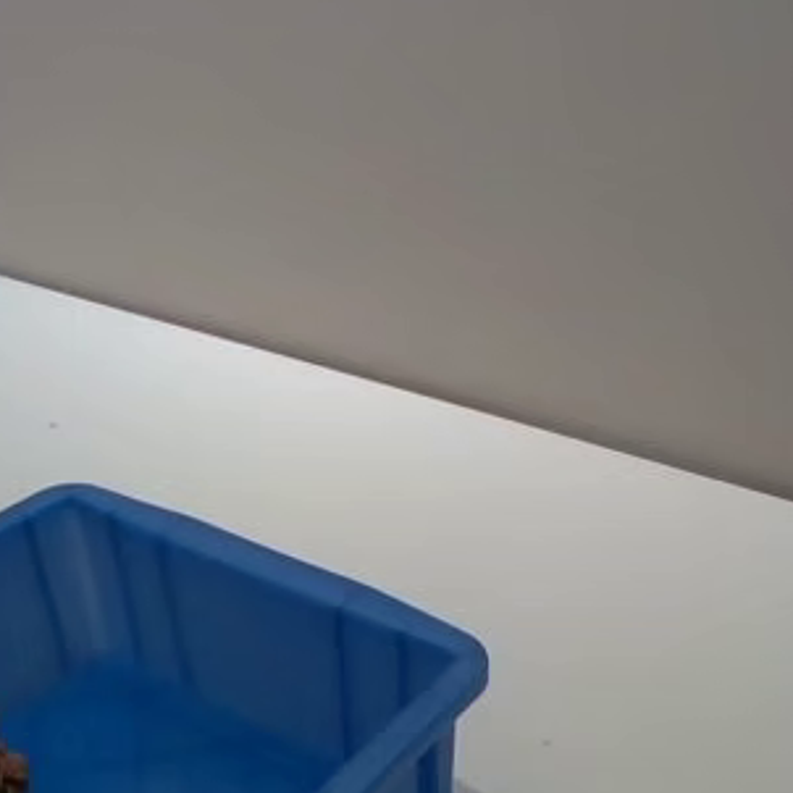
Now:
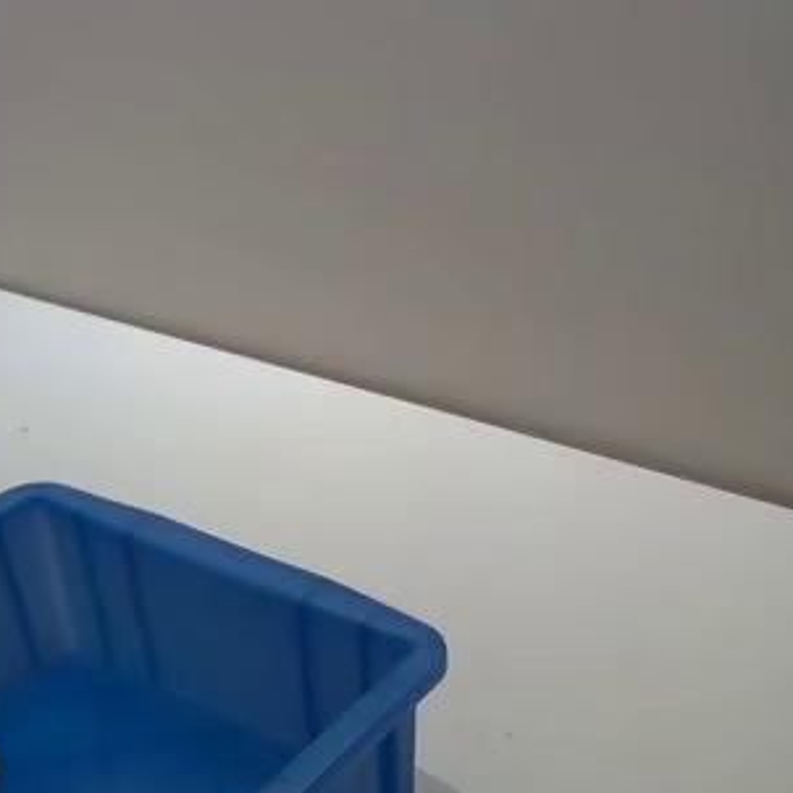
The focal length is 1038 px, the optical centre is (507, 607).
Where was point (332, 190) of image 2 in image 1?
[365, 185]
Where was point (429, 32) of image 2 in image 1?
[467, 25]
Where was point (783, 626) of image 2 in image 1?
out of view
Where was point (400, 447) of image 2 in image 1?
[432, 447]
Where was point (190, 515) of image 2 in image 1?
[221, 515]
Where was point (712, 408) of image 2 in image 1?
[751, 409]
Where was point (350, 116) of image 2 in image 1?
[385, 111]
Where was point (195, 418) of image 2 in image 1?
[225, 416]
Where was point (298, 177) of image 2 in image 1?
[330, 172]
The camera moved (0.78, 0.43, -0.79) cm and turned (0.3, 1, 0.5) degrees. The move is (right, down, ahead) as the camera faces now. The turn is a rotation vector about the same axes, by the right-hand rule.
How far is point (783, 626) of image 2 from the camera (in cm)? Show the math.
In image 1: out of view, so can't triangulate
Depth by eye ~ 44.3 cm
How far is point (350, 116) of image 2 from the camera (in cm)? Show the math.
In image 1: (385, 111)
Lens distortion: small
With the camera's turn undone = (385, 111) rotated by (-0.3, -1, -0.5) degrees = (363, 118)
Parallax in x = 363 - 350 = 13 px
Pixels from centre = 363 - 507 = -144 px
Depth = (focal length * move right - pixels from centre * move ahead) / parallax = (1038 * 0.78 - (-144) * (-0.79)) / 13 = (809.64 - 113.76) / 13 = 695.88 / 13 = 53.5 cm
